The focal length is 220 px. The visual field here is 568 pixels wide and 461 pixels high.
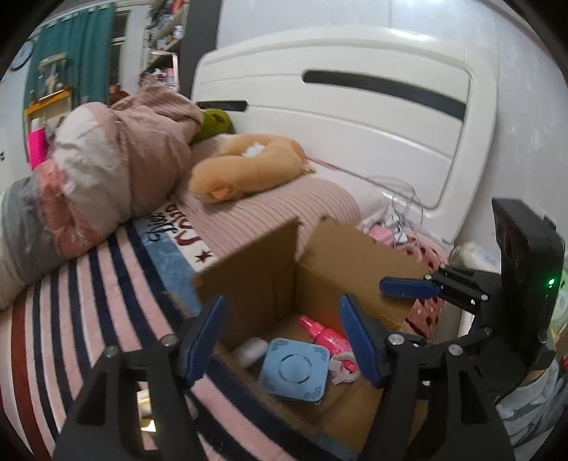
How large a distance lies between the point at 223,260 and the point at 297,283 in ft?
0.45

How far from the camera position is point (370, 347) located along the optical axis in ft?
0.24

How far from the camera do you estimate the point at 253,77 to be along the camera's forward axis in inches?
28.92

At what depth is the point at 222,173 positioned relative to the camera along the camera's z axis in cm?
43.4

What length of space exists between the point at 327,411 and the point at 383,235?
1.212ft

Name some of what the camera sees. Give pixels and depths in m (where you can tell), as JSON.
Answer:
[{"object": "pale tape ring", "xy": [340, 367]}, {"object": "open brown cardboard box", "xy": [256, 279], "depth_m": 0.231}, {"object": "pink spray bottle", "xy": [325, 335], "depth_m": 0.273}, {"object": "white rounded earbud case", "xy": [250, 350], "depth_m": 0.256}, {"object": "orange plush pillow", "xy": [248, 170], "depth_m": 0.457}]

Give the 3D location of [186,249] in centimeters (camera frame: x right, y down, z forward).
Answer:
(-21.4, 2.1, 44.8)

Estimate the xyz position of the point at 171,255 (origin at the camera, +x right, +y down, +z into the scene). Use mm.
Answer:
(-244, 33, 430)

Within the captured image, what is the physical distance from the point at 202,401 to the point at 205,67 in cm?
145.9

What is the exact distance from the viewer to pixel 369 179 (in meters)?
0.58

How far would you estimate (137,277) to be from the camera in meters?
0.37

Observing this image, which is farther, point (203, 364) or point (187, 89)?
point (187, 89)

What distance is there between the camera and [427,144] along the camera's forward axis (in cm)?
43.5

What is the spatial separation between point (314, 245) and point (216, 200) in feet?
0.88

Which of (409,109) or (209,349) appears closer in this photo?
(209,349)

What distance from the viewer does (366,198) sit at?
475mm

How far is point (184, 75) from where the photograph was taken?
0.98 meters

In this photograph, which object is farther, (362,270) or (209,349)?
(362,270)
